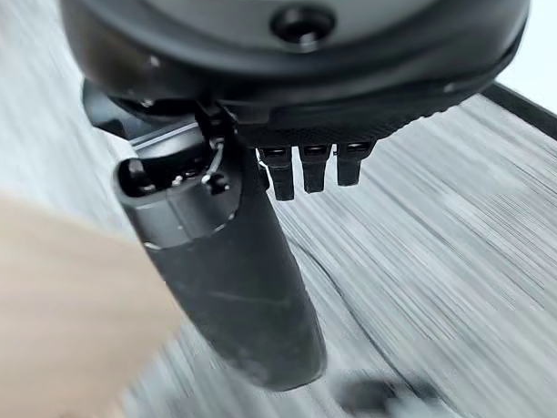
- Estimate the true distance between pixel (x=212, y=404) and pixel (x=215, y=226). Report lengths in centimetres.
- 66.4 cm
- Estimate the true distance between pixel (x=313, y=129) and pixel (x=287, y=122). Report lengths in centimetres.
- 0.8 cm
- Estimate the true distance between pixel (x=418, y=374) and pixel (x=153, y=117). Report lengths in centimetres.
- 65.7 cm
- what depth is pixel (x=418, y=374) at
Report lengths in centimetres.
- 53.3 cm
